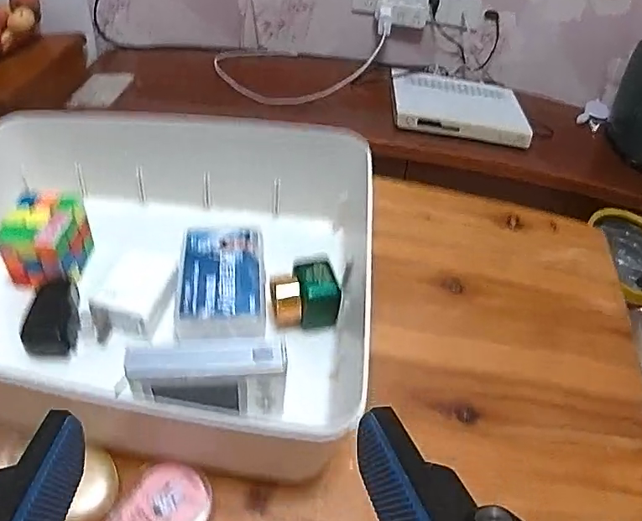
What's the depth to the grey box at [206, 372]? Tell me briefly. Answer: 260 mm, roughly.
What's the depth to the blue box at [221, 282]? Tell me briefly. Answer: 330 mm, roughly.
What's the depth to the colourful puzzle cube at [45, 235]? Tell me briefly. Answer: 318 mm, roughly.
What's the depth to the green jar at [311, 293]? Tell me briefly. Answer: 327 mm, roughly.
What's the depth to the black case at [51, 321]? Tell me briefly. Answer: 303 mm, roughly.
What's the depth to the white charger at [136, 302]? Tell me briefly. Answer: 320 mm, roughly.
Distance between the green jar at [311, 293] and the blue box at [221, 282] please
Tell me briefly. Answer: Looks like 59 mm.
